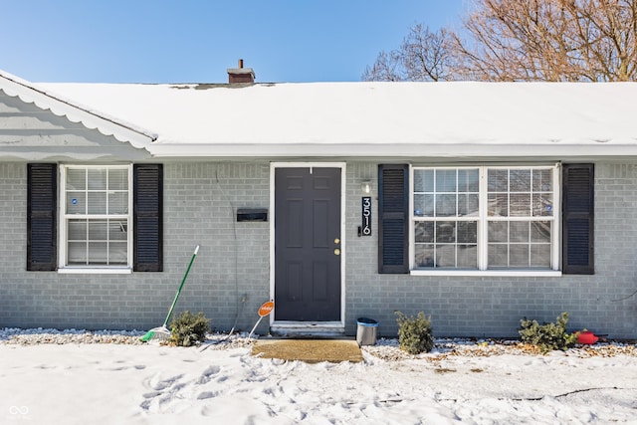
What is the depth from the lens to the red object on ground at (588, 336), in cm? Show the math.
Opposite edges: (576, 337), (598, 337)
True size parallel to the image plane ≈ 28.2 cm
Size in the image = 598 - 576 = 22 px
Focal length ≈ 430 px
Distance = focal length · true size / size in the image = 430 · 28.2 / 22 = 551.2 cm
